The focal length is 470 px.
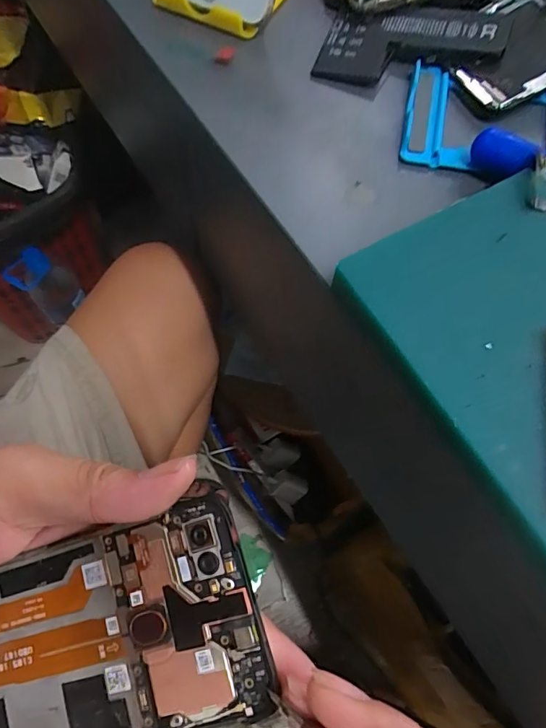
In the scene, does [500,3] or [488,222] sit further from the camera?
[500,3]

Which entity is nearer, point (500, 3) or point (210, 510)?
point (210, 510)

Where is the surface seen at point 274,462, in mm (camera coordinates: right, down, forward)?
(0, 160, 713)

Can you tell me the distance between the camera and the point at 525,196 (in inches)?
9.18

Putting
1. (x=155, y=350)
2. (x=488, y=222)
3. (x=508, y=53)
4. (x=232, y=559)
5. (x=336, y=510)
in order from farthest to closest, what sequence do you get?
(x=336, y=510), (x=155, y=350), (x=508, y=53), (x=488, y=222), (x=232, y=559)

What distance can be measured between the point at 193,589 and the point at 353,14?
31.8cm

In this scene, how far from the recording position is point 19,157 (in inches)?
29.18

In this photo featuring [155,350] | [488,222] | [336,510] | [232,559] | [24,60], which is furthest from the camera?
[24,60]

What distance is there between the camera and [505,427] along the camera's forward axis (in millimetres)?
184

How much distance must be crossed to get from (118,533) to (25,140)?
2.700 feet

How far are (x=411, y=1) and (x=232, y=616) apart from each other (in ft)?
1.09

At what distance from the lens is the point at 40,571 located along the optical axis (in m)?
0.16

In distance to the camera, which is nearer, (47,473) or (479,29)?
(47,473)

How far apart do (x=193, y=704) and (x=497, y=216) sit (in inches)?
9.09

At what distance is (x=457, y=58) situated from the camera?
283 millimetres

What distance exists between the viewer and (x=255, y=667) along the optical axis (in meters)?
0.13

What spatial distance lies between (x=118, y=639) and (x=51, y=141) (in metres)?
0.84

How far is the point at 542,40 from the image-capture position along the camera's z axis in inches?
11.20

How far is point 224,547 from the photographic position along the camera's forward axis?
14.5 cm

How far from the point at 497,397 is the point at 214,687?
147mm

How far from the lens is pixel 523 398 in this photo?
0.19m

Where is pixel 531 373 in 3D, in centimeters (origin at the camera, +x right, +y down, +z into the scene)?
(10.0, 0.6, 19.4)

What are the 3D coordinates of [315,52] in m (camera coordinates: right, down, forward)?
(0.021, -0.170, 0.289)
